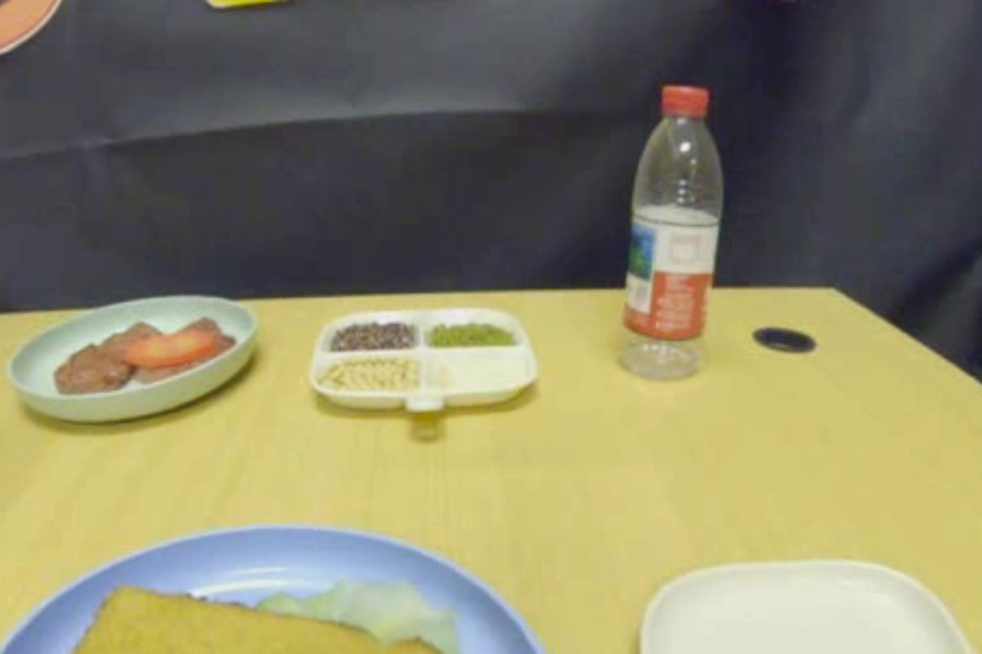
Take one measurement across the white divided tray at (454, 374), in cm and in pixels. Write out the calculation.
Physical size ≈ 16.8 cm
Edges: (309, 360), (536, 360)
Size in pixels = 536 - 309 = 227 px
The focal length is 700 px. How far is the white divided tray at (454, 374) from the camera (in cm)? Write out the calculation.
Distance from the camera = focal length · physical size / size in pixels = 700 · 16.8 / 227 = 51.8 cm
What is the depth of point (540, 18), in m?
0.688
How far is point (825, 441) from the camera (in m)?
0.404
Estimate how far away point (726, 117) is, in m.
0.746
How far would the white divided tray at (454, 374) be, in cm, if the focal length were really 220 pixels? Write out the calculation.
Distance from the camera = focal length · physical size / size in pixels = 220 · 16.8 / 227 = 16.3 cm
